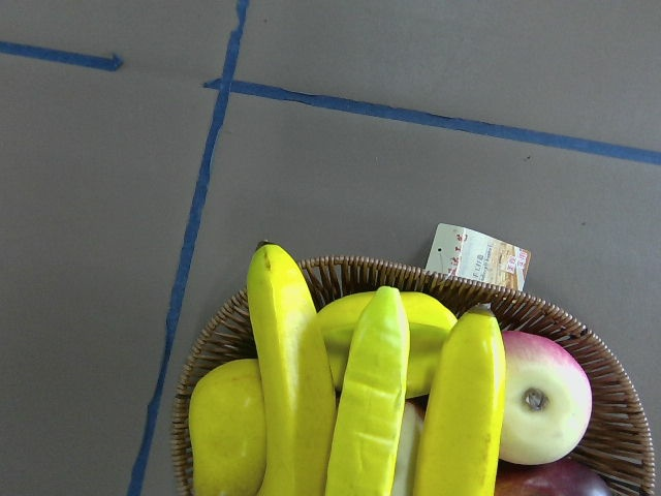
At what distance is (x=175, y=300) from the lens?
1.204ft

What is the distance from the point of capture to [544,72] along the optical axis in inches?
14.58

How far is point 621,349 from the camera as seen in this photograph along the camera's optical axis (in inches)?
13.86

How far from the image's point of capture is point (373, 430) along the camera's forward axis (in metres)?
0.24

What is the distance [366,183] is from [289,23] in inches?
5.65

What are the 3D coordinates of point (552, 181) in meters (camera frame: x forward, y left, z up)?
(0.363, -0.168, 0.050)

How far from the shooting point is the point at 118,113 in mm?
381

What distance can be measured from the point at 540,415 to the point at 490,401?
0.154 ft

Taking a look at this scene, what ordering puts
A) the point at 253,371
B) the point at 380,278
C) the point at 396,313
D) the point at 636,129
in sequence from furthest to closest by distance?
the point at 636,129 → the point at 380,278 → the point at 253,371 → the point at 396,313

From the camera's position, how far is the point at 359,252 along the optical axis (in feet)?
1.20

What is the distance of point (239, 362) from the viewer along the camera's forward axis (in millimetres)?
305

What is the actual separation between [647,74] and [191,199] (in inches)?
14.41

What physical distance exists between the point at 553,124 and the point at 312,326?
245 millimetres

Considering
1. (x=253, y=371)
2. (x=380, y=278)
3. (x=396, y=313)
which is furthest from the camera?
(x=380, y=278)

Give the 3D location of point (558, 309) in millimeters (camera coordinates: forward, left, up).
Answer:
(312, -148, -41)

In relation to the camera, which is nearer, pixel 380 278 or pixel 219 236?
pixel 380 278

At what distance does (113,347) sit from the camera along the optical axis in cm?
36.6

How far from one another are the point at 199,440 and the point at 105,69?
29.6 cm

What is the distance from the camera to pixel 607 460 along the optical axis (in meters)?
0.32

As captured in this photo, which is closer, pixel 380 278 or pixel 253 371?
pixel 253 371

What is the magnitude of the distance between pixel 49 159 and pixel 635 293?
464mm

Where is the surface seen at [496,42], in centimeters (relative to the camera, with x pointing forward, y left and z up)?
(37.4, -12.9, 15.9)
